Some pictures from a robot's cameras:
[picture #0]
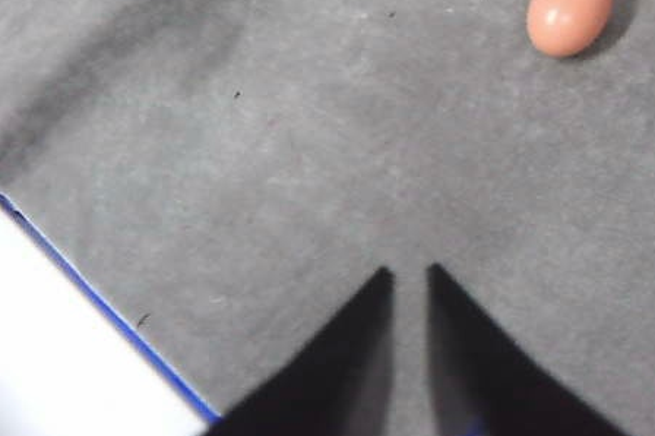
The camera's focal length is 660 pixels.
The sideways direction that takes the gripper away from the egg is left.
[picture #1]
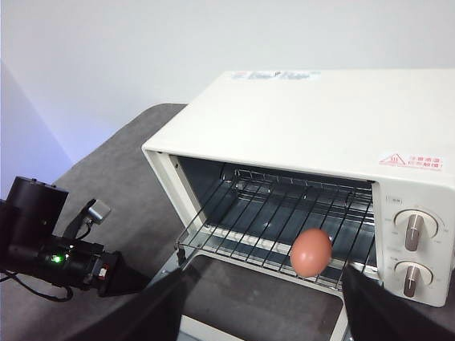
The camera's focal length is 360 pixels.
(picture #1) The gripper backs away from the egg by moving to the left.
